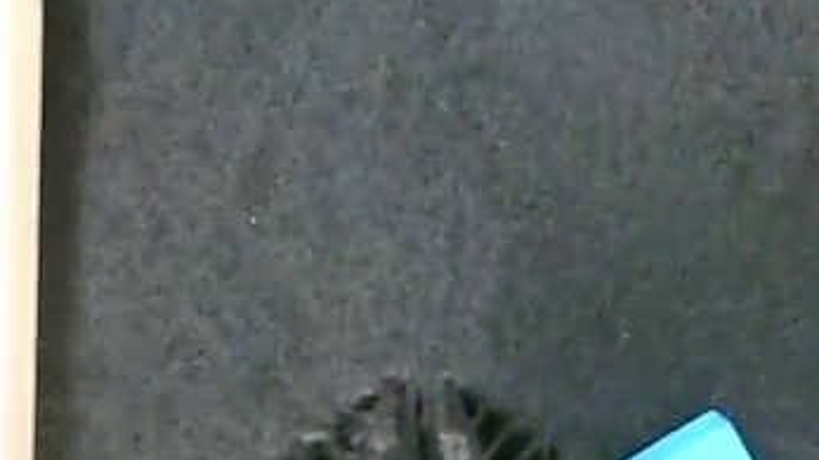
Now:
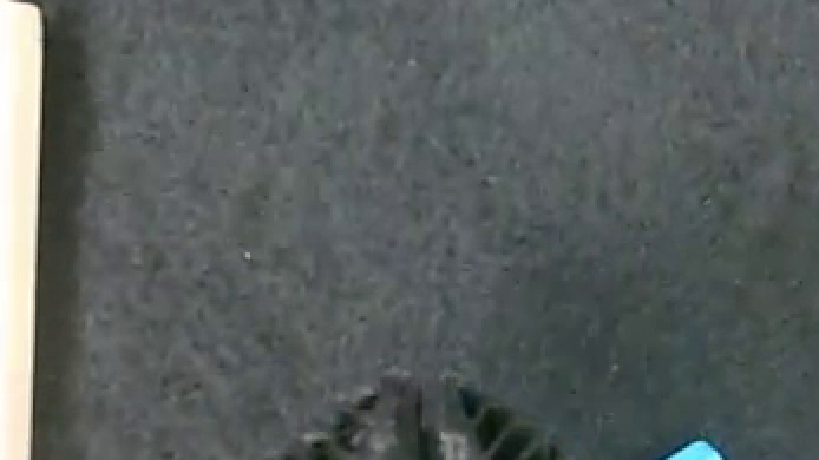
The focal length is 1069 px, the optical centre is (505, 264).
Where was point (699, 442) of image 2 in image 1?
[711, 411]
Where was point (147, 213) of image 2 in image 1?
[149, 177]
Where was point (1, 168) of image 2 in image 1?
[0, 131]
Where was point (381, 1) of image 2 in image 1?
out of view
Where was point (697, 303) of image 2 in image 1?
[710, 270]
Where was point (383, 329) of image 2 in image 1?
[390, 296]
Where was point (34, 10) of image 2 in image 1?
out of view
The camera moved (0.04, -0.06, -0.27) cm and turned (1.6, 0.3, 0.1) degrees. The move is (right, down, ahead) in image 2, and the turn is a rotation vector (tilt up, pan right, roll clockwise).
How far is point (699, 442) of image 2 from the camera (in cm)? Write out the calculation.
Same point in image 1: (711, 411)
Lens distortion: small
With the camera's turn undone = (711, 411) rotated by (-1.6, -0.3, -0.1) degrees = (706, 441)
Disparity in x = 706 - 699 = 7 px, too small to triangulate
Depth by eye ≈ 15.0 cm
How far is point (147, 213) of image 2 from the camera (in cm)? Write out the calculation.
Same point in image 1: (149, 177)
Lens distortion: small
With the camera's turn undone = (149, 177) rotated by (-1.6, -0.3, -0.1) degrees = (143, 207)
Disparity in y = 207 - 213 = -6 px, too small to triangulate
Depth by eye ≈ 14.4 cm
